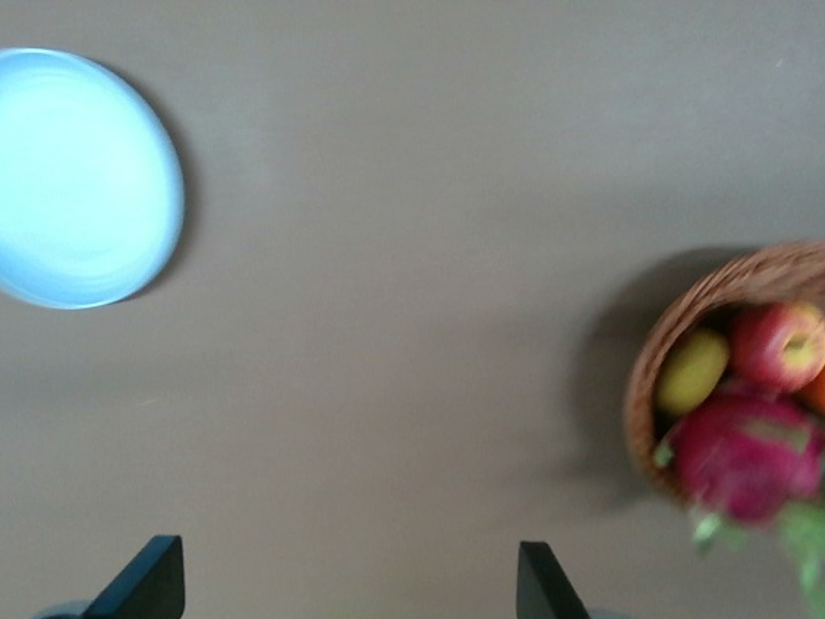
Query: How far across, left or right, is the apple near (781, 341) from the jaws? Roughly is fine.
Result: right: 31 cm
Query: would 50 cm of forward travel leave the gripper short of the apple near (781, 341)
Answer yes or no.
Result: no
